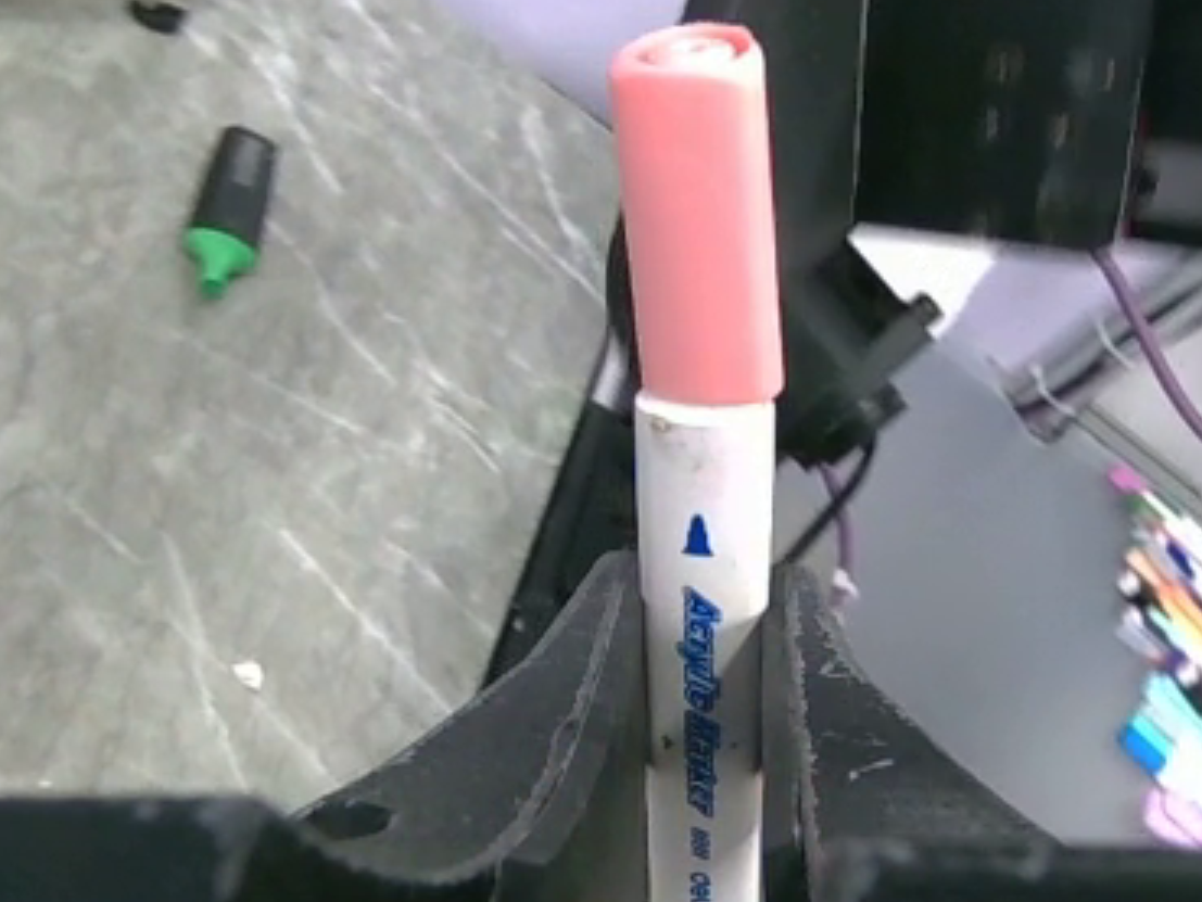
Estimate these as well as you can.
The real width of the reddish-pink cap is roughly 1 cm.
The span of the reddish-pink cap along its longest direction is 3 cm.
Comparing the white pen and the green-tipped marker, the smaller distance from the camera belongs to the white pen.
